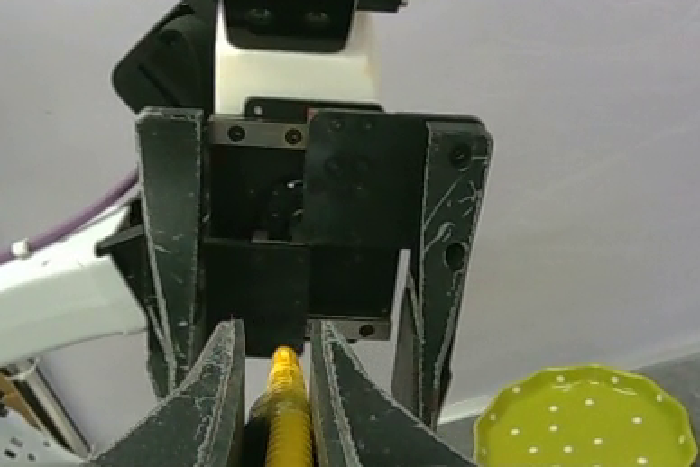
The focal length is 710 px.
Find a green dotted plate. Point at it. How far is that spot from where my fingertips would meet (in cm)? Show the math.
Where the fingertips would meet: at (283, 336), depth: about 14.9 cm
Green dotted plate: at (581, 417), depth: about 69.1 cm
Forward = object depth - fingertip depth = 69.1 - 14.9 = 54.2 cm
Right of the fingertips: about 28.6 cm
Down from the fingertips: about 15.6 cm
Total distance = sqrt(forward^2 + right^2 + down^2) = sqrt(54.2^2 + 28.6^2 + 15.6^2) = 63.2 cm
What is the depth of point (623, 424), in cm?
66.7
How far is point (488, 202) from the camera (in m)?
0.72
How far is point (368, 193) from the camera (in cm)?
24.7
